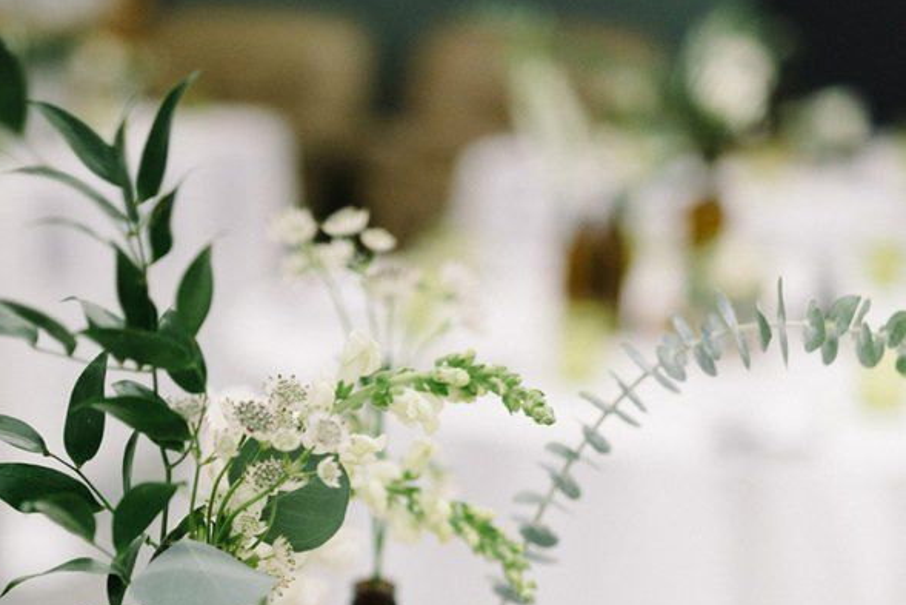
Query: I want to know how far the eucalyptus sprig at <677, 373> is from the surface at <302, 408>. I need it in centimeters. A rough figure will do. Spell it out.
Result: Nineteen centimetres.
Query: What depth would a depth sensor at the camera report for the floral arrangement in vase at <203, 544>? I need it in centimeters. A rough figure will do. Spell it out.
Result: One hundred centimetres.
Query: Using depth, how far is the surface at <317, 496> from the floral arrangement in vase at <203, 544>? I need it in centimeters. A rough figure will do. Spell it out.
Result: Eight centimetres.
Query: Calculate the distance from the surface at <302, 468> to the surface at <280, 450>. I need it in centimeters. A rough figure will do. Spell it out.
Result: Two centimetres.
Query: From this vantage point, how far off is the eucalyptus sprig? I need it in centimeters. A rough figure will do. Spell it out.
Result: One hundred twelve centimetres.
